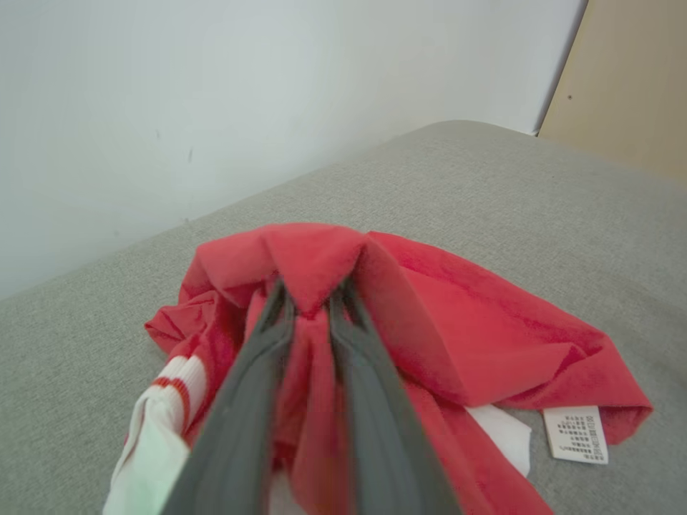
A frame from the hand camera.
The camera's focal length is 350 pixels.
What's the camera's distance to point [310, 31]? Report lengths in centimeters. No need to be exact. ~48 cm
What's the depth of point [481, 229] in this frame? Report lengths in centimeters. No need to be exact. ~34 cm
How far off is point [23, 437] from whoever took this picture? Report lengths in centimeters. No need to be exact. ~14 cm
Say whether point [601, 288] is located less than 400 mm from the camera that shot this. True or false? true
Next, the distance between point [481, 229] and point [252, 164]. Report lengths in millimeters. ~335 mm
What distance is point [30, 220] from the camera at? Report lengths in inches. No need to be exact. ~13 in
